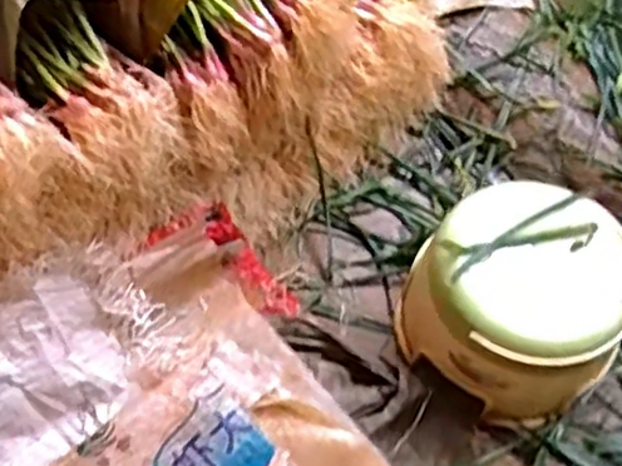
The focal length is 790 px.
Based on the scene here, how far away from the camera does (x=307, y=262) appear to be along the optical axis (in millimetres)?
1147

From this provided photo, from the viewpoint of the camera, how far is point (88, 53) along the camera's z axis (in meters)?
0.92

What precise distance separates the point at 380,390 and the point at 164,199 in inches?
14.52

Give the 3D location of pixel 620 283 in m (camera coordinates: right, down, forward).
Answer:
(0.361, 0.059, 0.928)

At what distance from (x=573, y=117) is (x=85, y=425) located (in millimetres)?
864

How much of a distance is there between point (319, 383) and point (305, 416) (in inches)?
2.06

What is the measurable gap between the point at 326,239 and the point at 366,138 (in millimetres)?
179

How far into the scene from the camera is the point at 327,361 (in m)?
1.05

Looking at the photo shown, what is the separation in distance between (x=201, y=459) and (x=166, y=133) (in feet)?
1.28

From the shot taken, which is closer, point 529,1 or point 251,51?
point 251,51

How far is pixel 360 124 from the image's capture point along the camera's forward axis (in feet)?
3.92

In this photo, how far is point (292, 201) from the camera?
46.42 inches

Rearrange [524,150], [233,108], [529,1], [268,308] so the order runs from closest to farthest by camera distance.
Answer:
[233,108], [268,308], [524,150], [529,1]

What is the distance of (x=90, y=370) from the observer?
95.7cm

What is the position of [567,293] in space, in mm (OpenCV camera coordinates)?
(298, 71, 922)

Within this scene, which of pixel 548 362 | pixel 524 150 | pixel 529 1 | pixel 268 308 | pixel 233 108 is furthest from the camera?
pixel 529 1

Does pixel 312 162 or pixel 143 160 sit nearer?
pixel 143 160

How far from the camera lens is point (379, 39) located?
116.5cm

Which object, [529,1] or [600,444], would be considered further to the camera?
[529,1]

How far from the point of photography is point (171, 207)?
3.356 feet

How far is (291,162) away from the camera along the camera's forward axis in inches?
45.92

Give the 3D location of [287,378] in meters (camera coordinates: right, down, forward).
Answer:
(-0.030, 0.188, 1.014)

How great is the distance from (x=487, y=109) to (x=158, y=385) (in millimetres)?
694
